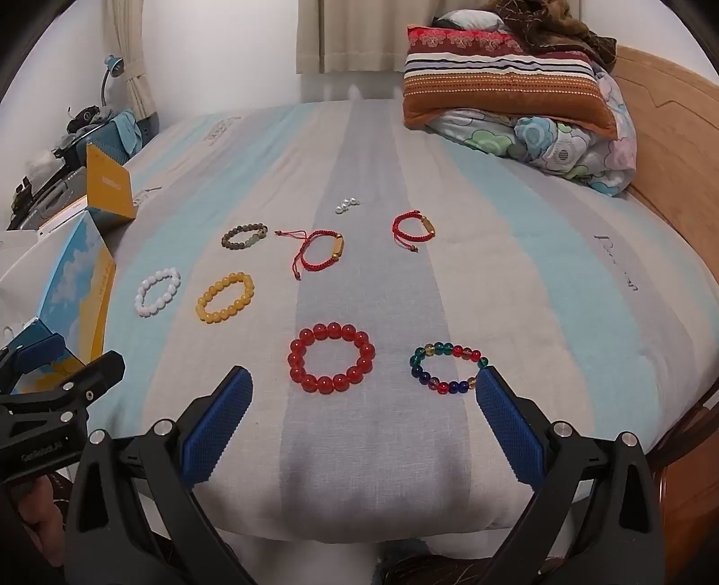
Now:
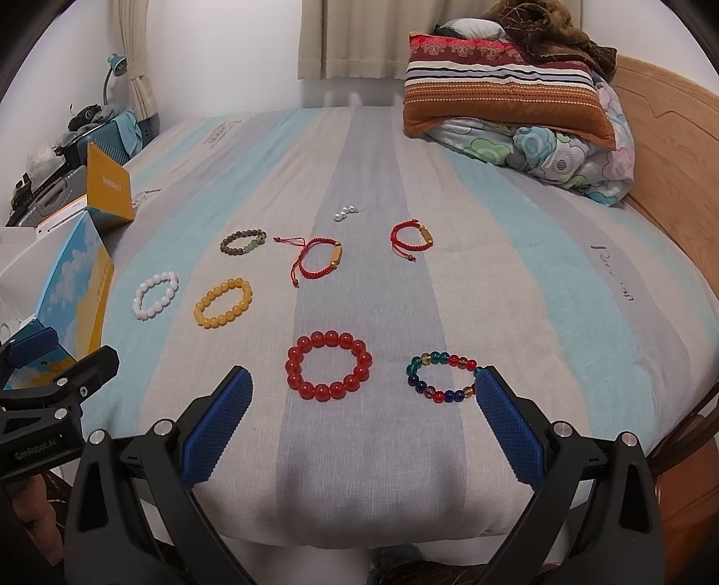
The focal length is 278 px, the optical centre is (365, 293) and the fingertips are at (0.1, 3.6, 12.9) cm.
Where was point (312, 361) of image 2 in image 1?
[315, 354]
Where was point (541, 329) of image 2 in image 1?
[543, 319]
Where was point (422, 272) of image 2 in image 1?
[424, 263]
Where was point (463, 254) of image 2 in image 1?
[464, 244]
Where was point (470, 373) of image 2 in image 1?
[474, 364]
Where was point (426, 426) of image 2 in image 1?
[429, 418]
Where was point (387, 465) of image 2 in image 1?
[391, 458]
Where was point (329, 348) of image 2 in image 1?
[331, 340]
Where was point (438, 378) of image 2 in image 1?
[441, 369]
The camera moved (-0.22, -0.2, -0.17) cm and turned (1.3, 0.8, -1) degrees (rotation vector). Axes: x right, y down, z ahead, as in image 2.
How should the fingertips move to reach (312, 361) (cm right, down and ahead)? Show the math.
Match in image 1: (315, 354)
Lens distortion: small
Without the rotation = (315, 354) rotated by (-1.3, -0.8, 1) degrees = (310, 360)
Shift in x = 310 − 312 = -2 px, too small to triangulate
Depth by eye ≈ 23.7 cm
Right of the camera ≈ -4.7 cm
Down from the camera ≈ 6.0 cm
Offset = (right, down, depth) − fingertips = (-4.7, 6.0, 23.7) − (0.1, 3.6, 12.9) = (-4.8, 2.4, 10.8) cm
If I closed now, would that point be between the fingertips? no
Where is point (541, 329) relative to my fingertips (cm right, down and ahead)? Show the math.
Match in image 1: (543, 319)
Lens distortion: too large to triangulate
Depth by eye ≈ 26.3 cm
Right of the camera ≈ 19.6 cm
Down from the camera ≈ 4.0 cm
Offset = (right, down, depth) − fingertips = (19.6, 4.0, 26.3) − (0.1, 3.6, 12.9) = (19.5, 0.4, 13.4) cm
If I closed now, would that point be between the fingertips? no
